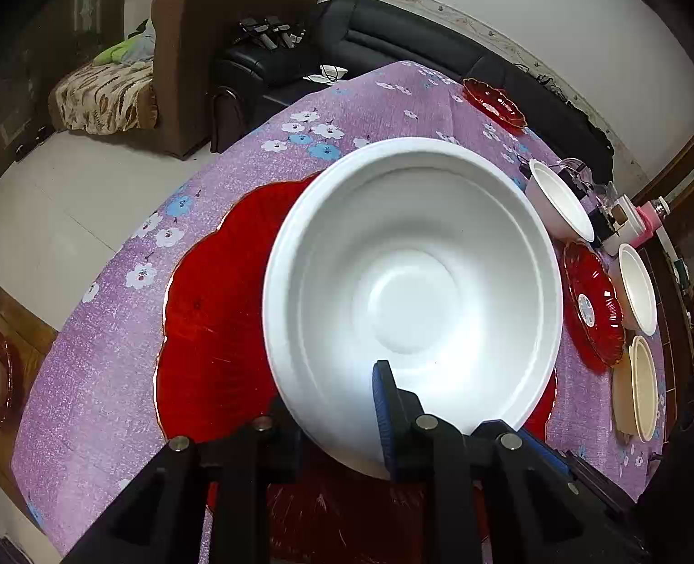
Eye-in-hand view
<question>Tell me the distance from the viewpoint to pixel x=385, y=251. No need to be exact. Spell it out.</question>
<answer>twelve centimetres</answer>
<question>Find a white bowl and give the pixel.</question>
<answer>x=414, y=298</answer>
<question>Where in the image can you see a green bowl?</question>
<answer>green bowl not found</answer>
